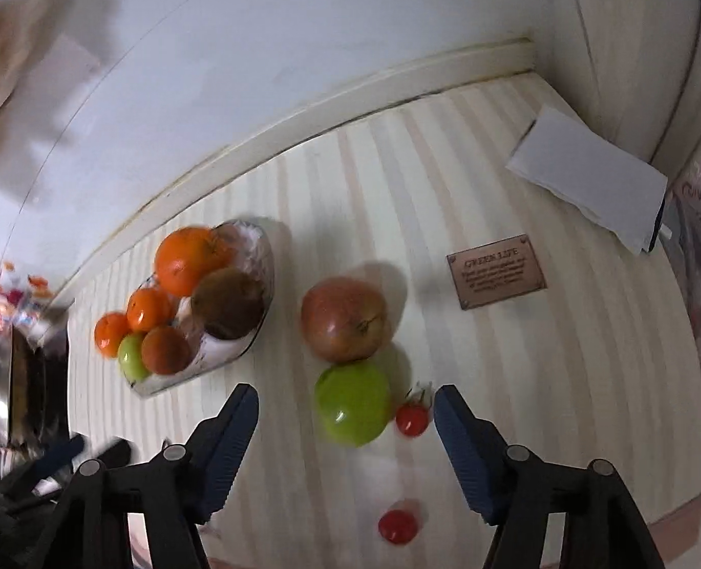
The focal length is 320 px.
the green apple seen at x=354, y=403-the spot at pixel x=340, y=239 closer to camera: green apple seen at x=354, y=403
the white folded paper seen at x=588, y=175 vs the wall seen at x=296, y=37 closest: white folded paper
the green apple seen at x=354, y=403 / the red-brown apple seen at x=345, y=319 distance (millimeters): 56
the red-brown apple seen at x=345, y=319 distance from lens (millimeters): 208
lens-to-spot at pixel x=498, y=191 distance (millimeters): 254
